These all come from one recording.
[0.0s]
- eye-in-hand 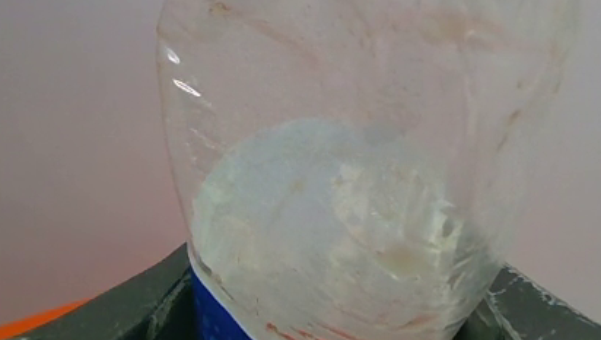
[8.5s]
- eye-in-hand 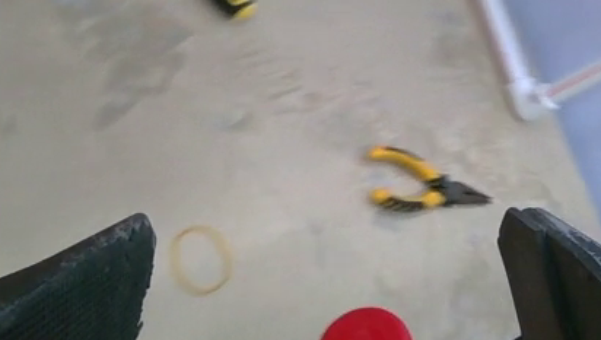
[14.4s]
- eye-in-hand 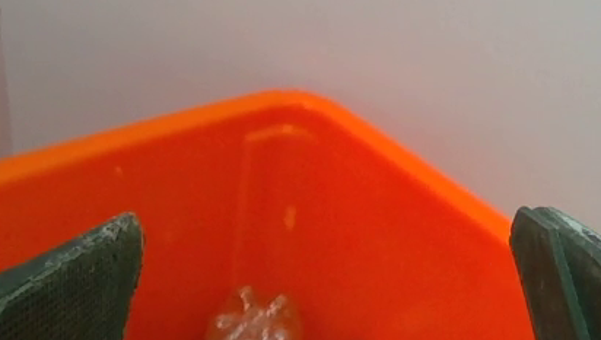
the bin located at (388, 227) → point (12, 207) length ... 8.3 inches
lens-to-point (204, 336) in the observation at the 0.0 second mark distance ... 4.0 inches
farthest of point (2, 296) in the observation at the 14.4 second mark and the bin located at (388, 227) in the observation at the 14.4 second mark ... the bin located at (388, 227) in the observation at the 14.4 second mark
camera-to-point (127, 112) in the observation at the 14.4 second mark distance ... 19.7 inches
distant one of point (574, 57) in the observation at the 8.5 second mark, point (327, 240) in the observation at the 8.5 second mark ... point (574, 57) in the observation at the 8.5 second mark
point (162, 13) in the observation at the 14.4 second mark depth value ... 17.6 inches
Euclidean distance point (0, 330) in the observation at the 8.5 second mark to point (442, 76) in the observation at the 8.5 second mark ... 24.7 inches
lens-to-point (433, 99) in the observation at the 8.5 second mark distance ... 25.4 inches
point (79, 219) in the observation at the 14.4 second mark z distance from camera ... 14.8 inches
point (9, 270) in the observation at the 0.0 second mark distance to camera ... 22.1 inches
